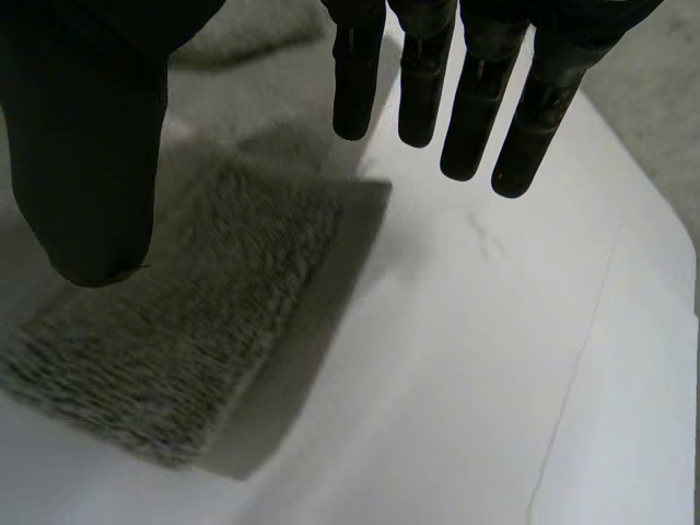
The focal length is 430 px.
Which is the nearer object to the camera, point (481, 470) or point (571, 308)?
point (481, 470)

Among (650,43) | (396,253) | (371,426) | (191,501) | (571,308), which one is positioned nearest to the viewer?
(191,501)

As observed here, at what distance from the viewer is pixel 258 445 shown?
157mm

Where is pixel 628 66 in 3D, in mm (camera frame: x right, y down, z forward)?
(334, -228, 505)

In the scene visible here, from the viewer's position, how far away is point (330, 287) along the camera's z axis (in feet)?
0.650

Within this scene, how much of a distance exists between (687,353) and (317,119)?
0.384 metres

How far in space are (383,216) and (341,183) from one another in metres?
0.029

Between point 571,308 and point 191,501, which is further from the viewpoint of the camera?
point 571,308

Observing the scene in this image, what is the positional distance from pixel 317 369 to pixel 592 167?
1.313ft

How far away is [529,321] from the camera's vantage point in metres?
0.269

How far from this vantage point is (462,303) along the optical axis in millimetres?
241

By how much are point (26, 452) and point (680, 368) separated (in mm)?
444

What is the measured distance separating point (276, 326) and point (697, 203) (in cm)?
59.5

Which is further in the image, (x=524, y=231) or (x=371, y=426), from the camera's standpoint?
(x=524, y=231)

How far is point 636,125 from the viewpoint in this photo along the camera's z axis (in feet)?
1.737

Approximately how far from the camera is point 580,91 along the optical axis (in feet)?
1.772

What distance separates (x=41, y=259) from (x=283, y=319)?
0.289 feet

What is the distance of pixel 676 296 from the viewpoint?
0.422 metres

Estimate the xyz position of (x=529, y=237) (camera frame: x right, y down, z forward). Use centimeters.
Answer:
(13.2, -1.5, 30.8)

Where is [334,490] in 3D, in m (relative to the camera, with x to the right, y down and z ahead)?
(-0.005, 0.089, 0.164)

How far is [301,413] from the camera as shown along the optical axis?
0.553 feet

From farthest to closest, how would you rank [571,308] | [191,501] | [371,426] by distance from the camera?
1. [571,308]
2. [371,426]
3. [191,501]

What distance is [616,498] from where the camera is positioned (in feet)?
0.815
